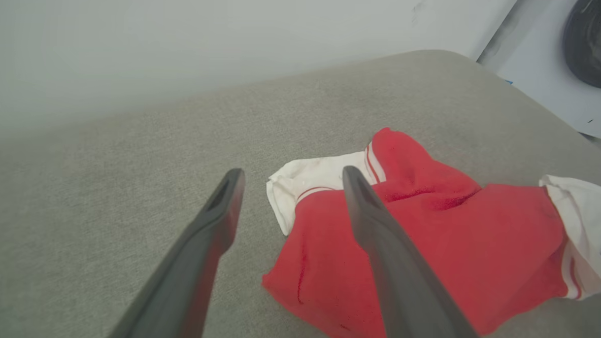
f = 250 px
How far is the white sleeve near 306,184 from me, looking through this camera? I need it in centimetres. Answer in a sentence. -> The white sleeve near 306,184 is at a depth of 24.5 cm.
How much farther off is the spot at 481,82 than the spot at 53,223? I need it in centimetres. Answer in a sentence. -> With the spot at 53,223 set to zero depth, the spot at 481,82 sits at 23.4 cm.
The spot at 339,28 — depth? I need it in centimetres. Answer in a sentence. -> Seen from the camera, the spot at 339,28 lies at a depth of 55.8 cm.
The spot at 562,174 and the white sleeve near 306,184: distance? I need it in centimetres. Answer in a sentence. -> The 3D distance between the spot at 562,174 and the white sleeve near 306,184 comes to 34.9 cm.
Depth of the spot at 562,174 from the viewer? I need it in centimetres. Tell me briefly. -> The depth at the spot at 562,174 is 31.0 cm.
